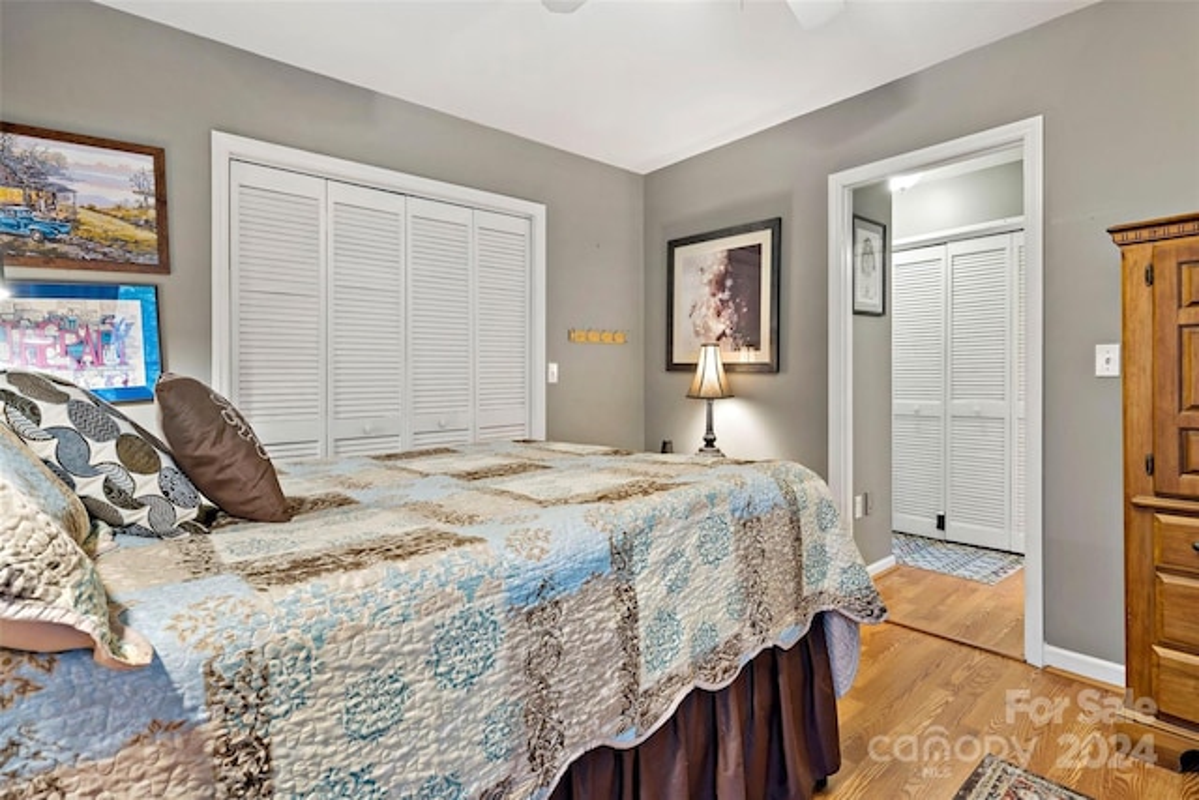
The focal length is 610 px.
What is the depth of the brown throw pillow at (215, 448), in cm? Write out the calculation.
Edges: (161, 375), (272, 522)
Real span ≈ 35.0 cm
Apparent span = √((272 - 161)² + (522 - 375)²) = 184 px
Depth = focal length × real span / apparent span = 610 × 35.0 / 184 = 116.0 cm
